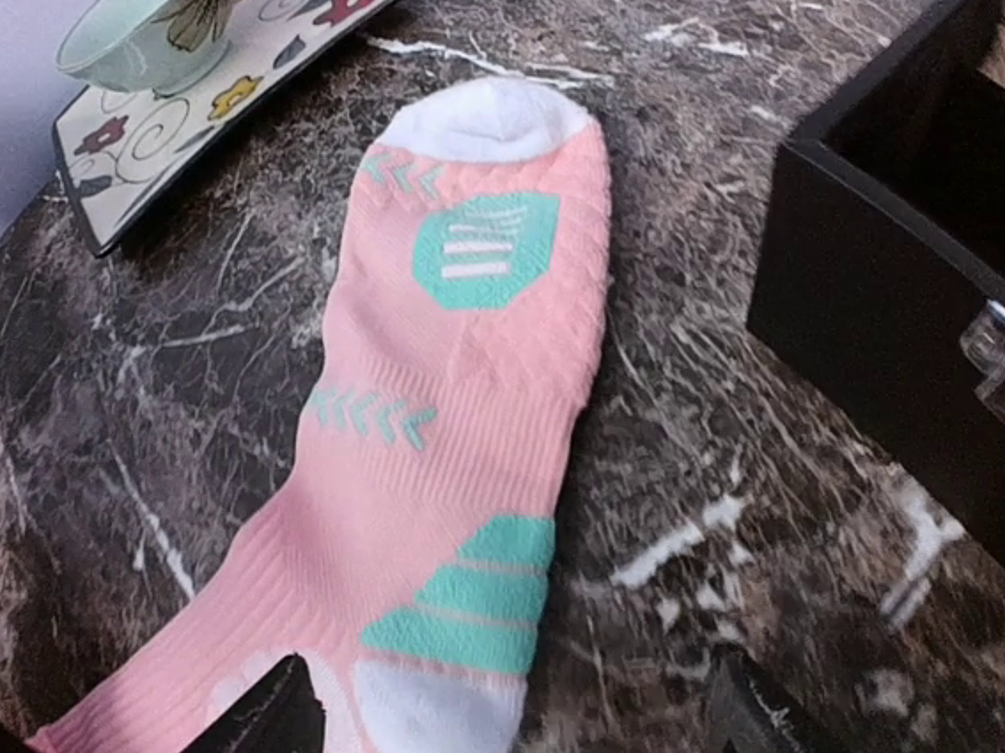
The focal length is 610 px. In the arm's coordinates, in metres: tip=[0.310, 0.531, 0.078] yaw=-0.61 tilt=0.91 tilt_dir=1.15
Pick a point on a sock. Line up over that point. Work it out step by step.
Sock: at (467, 367)
Going straight down, the gripper lands at: (563, 680)
Offset right in the image: about -0.023 m
Offset up in the image: about 0.083 m
Image right, in the arm's axes = (cos(yaw), sin(yaw)) = (cos(-0.61), sin(-0.61)) = (0.820, -0.573)
Image up, in the arm's axes = (-sin(yaw), cos(yaw)) = (0.573, 0.820)
Move = offset right * image right + offset up * image up = -0.023 * (0.820, -0.573) + 0.083 * (0.573, 0.820) = (0.029, 0.081) m
Target = tip + move = (0.310, 0.531) + (0.029, 0.081) = (0.339, 0.612) m
Distance to move = sqrt(0.029^2 + 0.081^2) = 0.086 m
Lined up before moving (within 0.02 m)? 0.086 >= 0.02, so no
